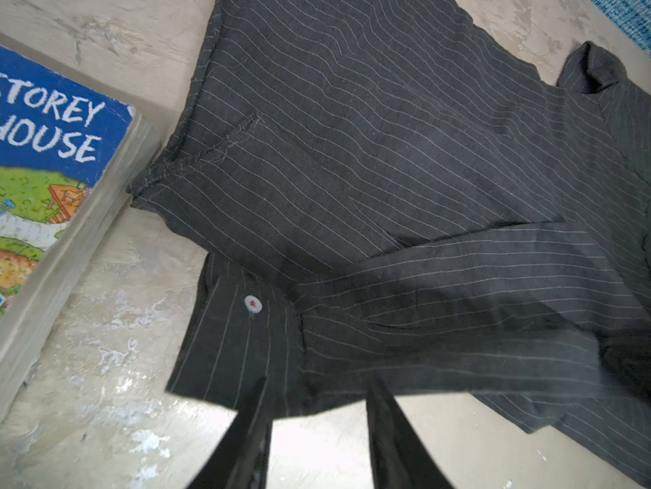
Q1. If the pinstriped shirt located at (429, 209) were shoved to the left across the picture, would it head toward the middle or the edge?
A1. the middle

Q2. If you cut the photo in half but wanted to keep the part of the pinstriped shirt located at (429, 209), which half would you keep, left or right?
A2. right

